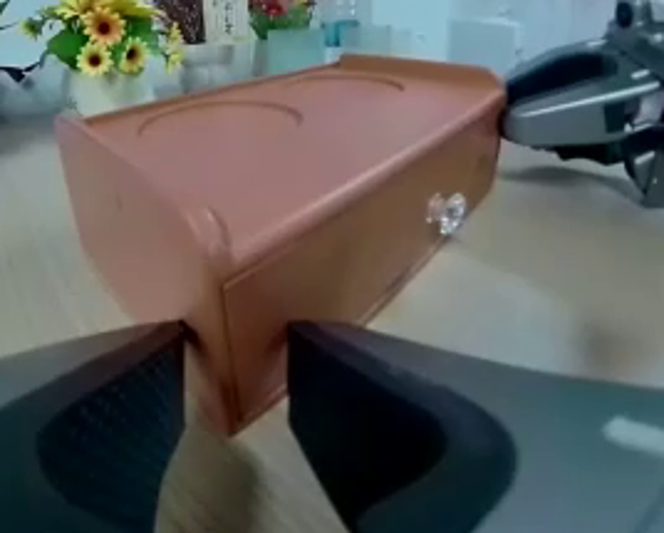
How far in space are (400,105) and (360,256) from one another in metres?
0.081

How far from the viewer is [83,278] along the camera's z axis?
6.67 inches

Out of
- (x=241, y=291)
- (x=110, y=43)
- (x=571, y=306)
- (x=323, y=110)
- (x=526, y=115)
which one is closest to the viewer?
(x=241, y=291)

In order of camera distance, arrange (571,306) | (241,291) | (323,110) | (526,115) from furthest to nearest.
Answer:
(526,115), (571,306), (323,110), (241,291)

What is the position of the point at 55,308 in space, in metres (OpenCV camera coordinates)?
(-0.126, 0.028, 0.151)

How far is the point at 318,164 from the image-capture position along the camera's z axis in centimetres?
11.8

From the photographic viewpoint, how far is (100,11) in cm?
22.9

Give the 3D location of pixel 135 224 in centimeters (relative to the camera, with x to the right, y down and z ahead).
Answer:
(-5.9, -1.1, 10.4)

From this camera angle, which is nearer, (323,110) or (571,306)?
(323,110)

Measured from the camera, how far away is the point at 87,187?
0.118 metres

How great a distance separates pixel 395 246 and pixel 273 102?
0.083 m

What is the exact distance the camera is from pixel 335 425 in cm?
10.0

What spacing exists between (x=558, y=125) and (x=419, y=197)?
12.3 centimetres

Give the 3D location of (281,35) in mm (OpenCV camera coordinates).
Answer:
(-54, -288, 409)

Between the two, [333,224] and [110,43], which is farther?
[110,43]

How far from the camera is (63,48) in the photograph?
0.271 m

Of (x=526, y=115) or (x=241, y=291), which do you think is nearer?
(x=241, y=291)

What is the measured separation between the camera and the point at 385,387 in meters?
0.085

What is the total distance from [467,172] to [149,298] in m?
0.178

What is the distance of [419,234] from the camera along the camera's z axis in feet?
0.597

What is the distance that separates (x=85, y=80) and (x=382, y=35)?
1.426 feet

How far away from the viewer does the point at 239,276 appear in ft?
0.310

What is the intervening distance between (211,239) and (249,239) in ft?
0.039
